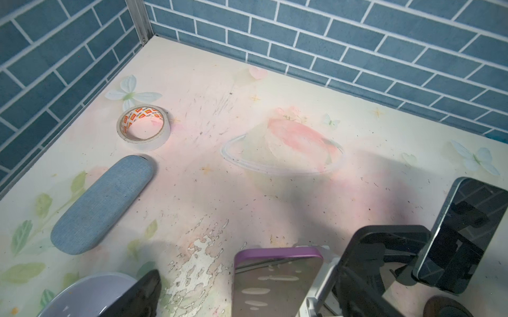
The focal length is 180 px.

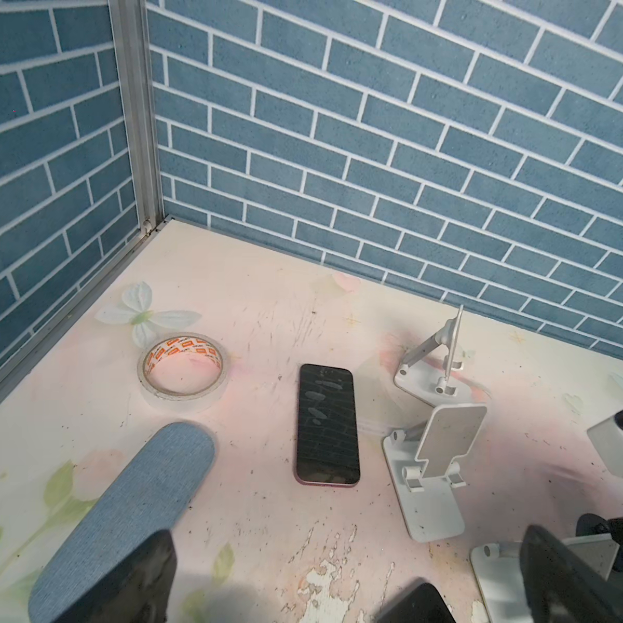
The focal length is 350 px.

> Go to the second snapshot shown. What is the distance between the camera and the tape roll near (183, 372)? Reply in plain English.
The tape roll near (183, 372) sits about 41.4 cm away.
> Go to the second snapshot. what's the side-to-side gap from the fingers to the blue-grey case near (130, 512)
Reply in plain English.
Something like 16.9 cm to the left.
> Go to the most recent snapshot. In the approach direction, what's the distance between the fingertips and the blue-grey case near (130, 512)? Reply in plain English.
13.4 cm or so.
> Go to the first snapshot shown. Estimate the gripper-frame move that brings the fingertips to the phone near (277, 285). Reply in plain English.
2.7 cm to the right, 6.2 cm down and 3.5 cm forward.
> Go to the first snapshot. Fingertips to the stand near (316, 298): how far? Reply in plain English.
The gap is 18.5 cm.
